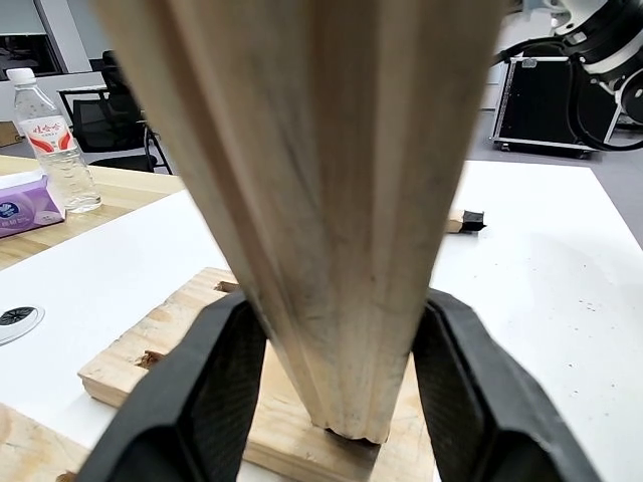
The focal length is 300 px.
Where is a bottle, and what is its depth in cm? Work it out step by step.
Location: (41, 121)
Opposite edges: (33, 148), (68, 130)
Size in the image = √((68 - 33)² + (148 - 130)²) = 39 px
Real size ≈ 5.7 cm
Depth = focal length × real size / size in the image = 300 × 5.7 / 39 = 43.8 cm
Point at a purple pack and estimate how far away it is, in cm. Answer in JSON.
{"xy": [30, 201], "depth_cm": 45.2}
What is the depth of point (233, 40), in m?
0.034
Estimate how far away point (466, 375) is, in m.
0.058
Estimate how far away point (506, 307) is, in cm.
26.6
